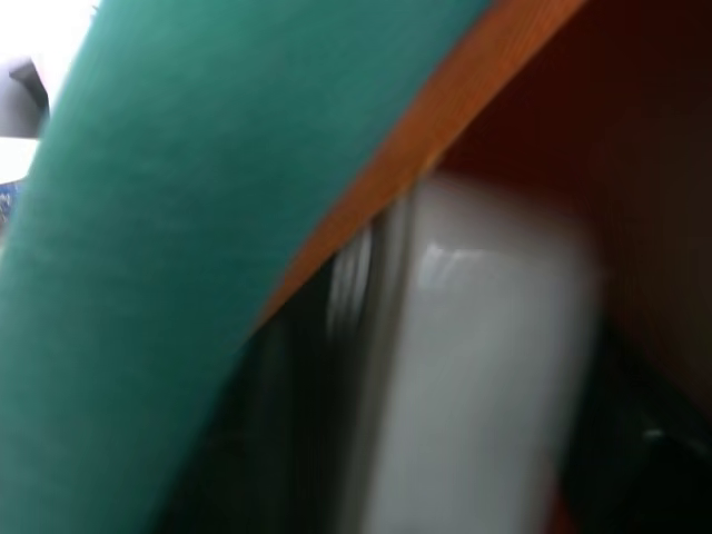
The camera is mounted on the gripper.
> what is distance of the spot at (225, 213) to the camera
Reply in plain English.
I'd say 5.7 cm.
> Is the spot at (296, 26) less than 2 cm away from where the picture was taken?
no
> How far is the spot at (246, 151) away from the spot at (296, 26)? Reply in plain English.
The distance is about 1.7 cm.
